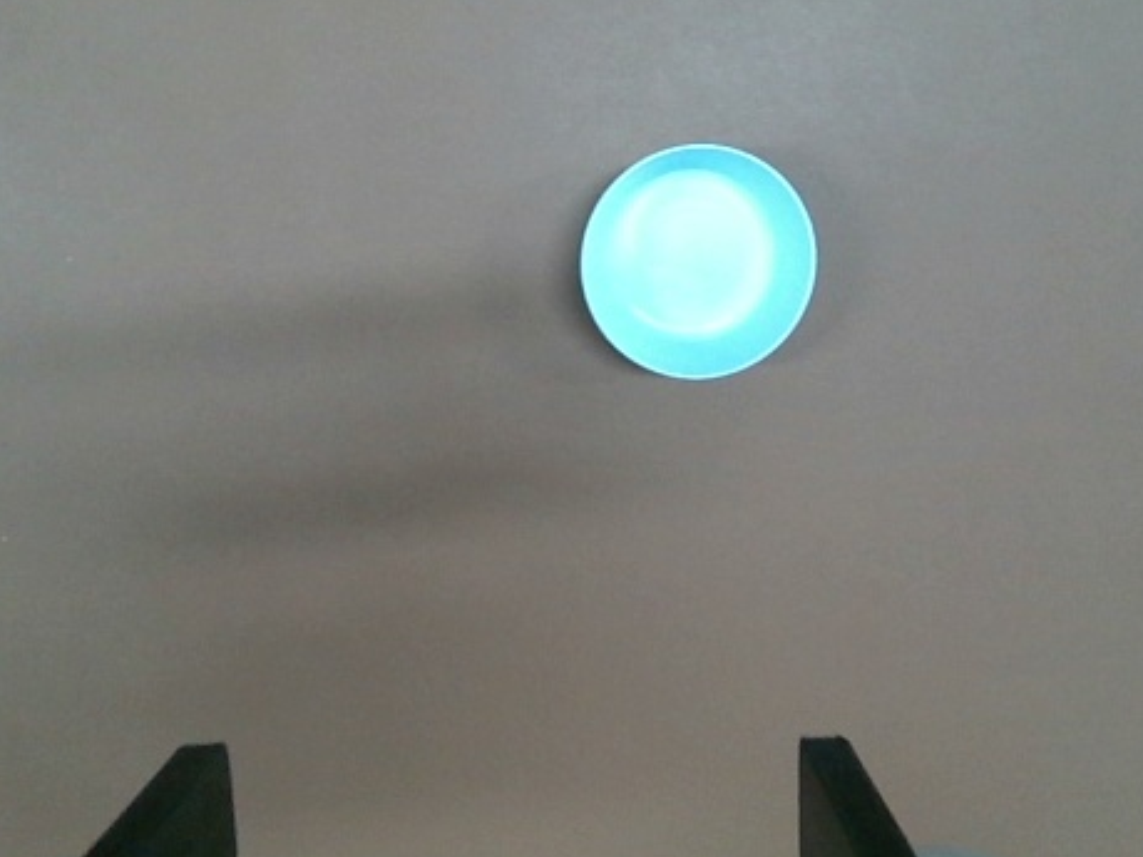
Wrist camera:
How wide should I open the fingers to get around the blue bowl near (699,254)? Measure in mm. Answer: 123 mm
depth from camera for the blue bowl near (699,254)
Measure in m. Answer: 0.52 m
